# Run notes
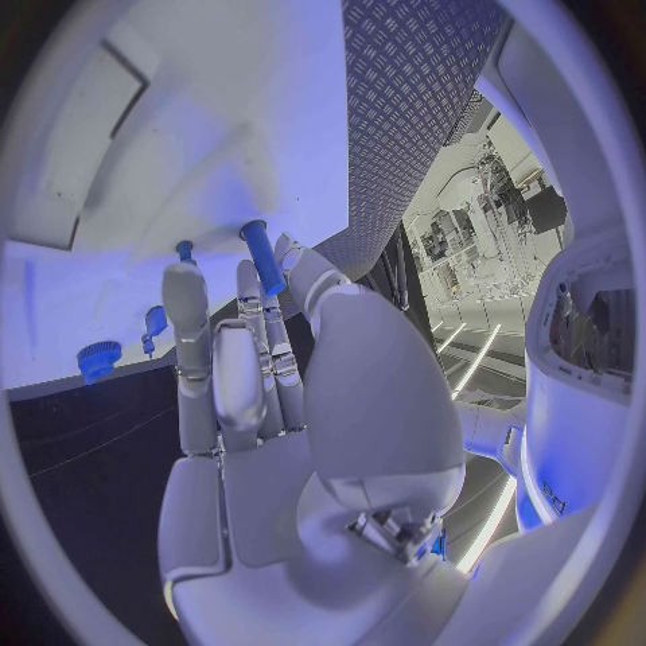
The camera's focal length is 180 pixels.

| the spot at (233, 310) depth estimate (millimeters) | 281 |
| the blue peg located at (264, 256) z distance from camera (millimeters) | 111 |
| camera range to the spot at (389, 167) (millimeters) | 134 |
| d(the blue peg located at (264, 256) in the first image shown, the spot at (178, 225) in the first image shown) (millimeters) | 56 |
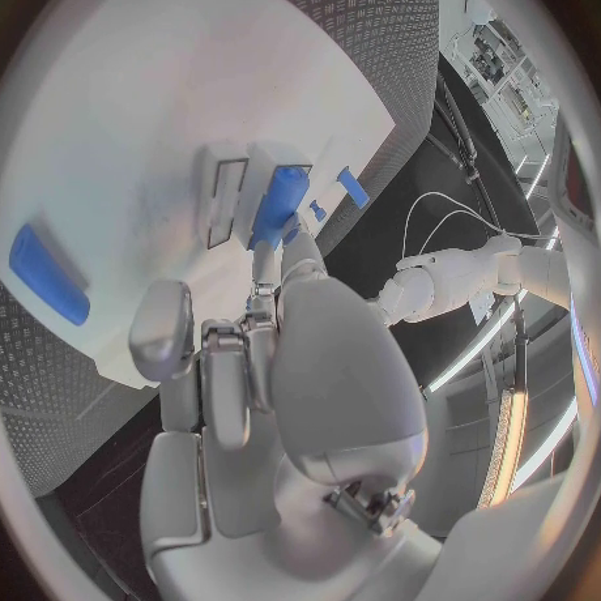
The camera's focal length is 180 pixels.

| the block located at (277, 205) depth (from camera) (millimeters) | 105 |
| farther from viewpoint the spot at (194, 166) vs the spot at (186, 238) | spot at (186, 238) |
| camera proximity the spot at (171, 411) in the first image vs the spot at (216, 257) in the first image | spot at (216, 257) in the first image |
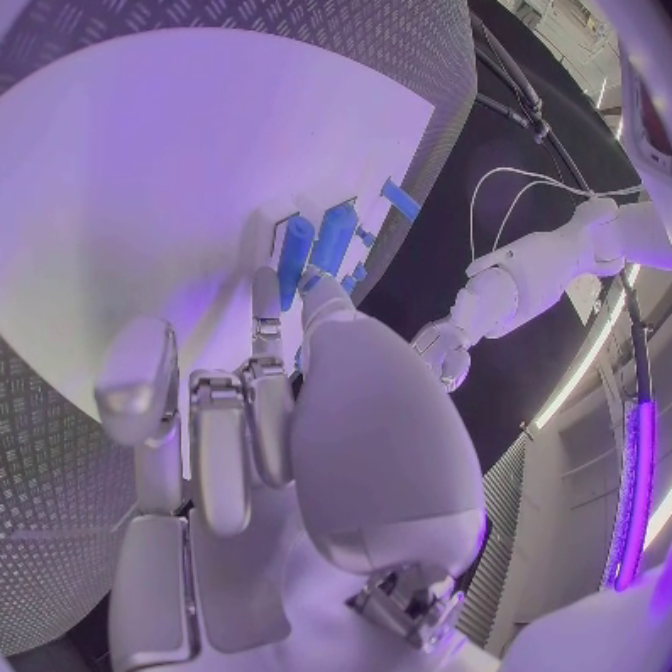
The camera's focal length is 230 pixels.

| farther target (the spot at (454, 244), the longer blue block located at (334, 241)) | spot at (454, 244) |
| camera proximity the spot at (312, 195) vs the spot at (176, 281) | spot at (176, 281) |
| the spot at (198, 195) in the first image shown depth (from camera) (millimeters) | 75 |
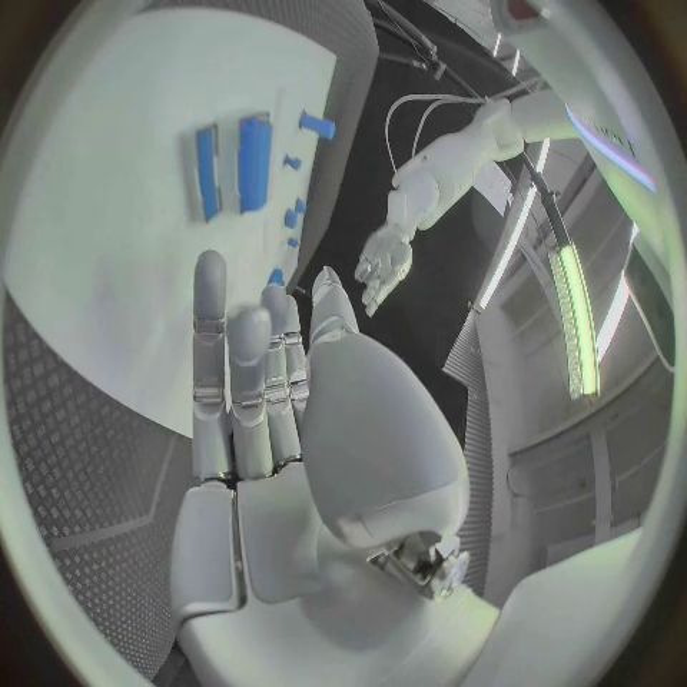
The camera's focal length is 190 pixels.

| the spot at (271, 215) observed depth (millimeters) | 228 |
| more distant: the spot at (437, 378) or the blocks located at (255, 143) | spot at (437, 378) |
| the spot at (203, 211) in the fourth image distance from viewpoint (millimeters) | 104 |
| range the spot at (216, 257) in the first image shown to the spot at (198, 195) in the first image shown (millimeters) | 59 |
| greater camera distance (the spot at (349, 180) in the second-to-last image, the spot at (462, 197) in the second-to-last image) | spot at (462, 197) in the second-to-last image |
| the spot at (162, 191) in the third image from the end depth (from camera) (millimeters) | 62 |
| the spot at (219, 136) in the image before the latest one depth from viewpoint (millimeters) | 62 |
